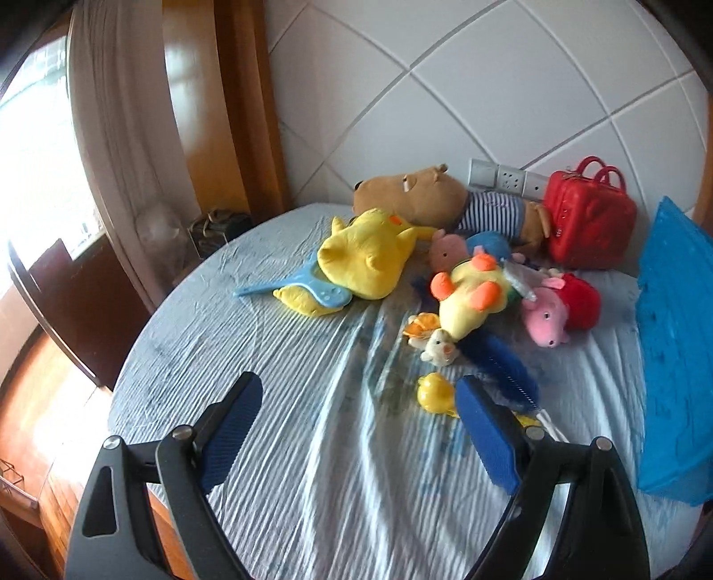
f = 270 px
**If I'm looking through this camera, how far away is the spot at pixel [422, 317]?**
From the look of it, the spot at pixel [422, 317] is 17.4 in from the camera.

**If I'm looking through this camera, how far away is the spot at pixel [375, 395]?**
From the look of it, the spot at pixel [375, 395] is 14.9 in from the camera.

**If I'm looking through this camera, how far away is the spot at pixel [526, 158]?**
From the look of it, the spot at pixel [526, 158] is 23.1 in from the camera.

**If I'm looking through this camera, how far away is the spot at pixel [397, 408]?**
From the look of it, the spot at pixel [397, 408] is 14.2 in from the camera.

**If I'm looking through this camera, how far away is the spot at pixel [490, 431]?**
From the look of it, the spot at pixel [490, 431] is 3.0 in from the camera.

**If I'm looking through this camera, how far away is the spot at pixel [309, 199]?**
From the look of it, the spot at pixel [309, 199] is 38.0 in from the camera.

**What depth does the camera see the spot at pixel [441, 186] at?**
The depth at the spot at pixel [441, 186] is 22.2 in.

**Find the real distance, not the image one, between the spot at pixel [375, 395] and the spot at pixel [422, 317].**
Between the spot at pixel [375, 395] and the spot at pixel [422, 317], the distance is 5.9 in.

